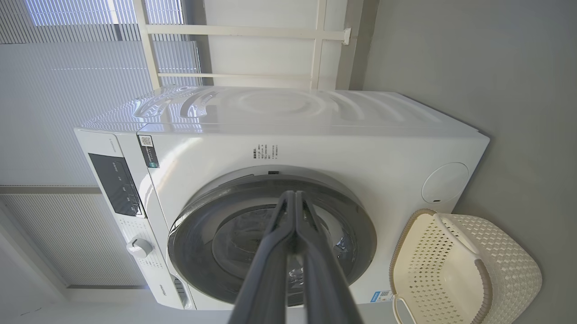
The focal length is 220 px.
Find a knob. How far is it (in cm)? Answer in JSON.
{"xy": [139, 248], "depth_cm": 49.4}
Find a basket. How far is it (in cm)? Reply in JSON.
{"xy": [465, 275], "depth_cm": 50.0}
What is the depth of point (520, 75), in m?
0.368
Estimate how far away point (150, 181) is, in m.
0.421
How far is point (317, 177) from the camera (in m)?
0.404
